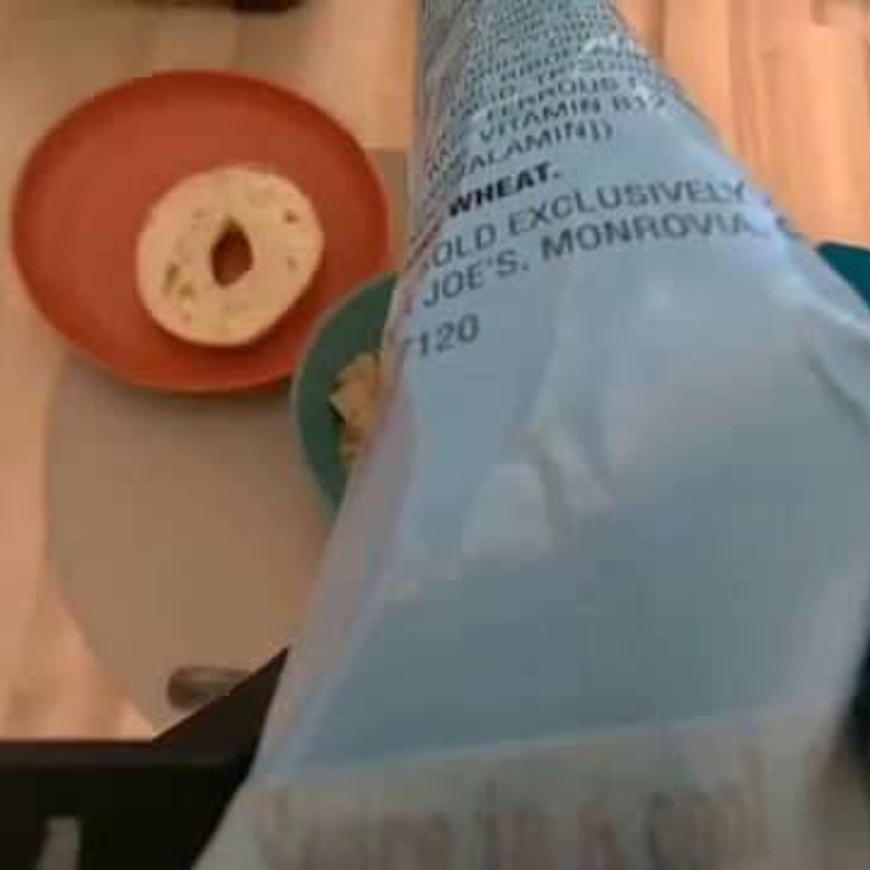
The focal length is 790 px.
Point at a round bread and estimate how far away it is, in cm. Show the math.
Pixel: (216, 315)
Edges: (157, 322), (294, 185)
Span in the image = √((294 - 157)² + (322 - 185)²) = 194 px
True span ≈ 10.8 cm
Distance from the camera = focal length · true span / span in the image = 790 · 10.8 / 194 = 44.0 cm
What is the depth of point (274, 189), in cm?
43.7
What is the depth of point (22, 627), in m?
0.377
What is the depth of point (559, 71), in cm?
9.5
